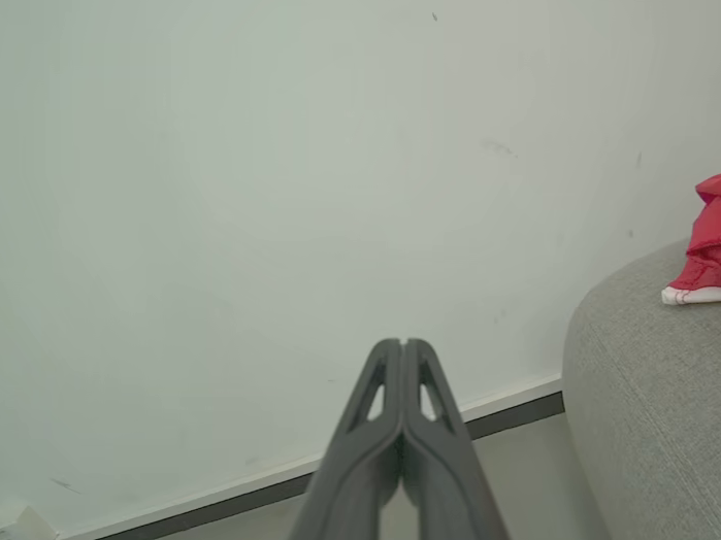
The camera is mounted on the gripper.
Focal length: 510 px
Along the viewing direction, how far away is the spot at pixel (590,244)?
661 millimeters
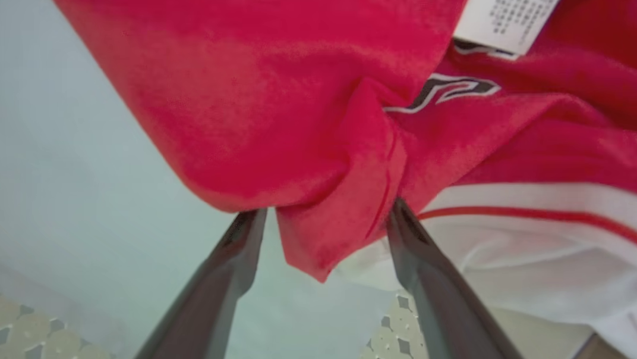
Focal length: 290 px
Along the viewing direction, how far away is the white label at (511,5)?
95 millimeters
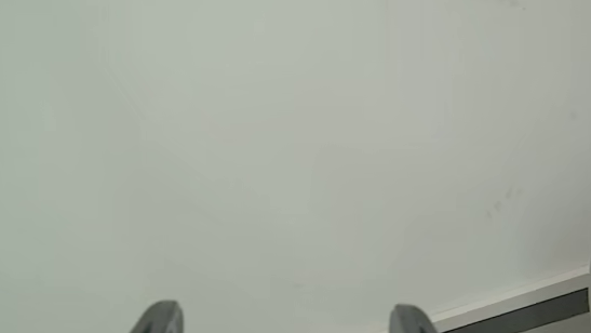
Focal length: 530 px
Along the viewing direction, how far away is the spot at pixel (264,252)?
711 millimeters
